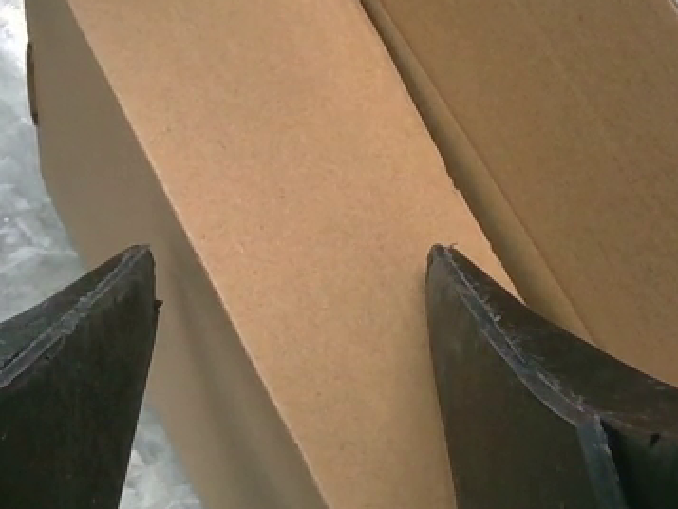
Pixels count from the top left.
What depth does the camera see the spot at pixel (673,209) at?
~11.8 centimeters
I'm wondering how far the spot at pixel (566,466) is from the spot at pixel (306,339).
~7.7 centimeters
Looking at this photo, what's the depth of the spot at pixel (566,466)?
~6.8 centimeters
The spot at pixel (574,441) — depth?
~6.5 centimeters
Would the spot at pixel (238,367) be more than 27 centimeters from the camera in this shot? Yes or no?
no
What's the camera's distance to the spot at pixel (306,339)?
~14.0 centimeters
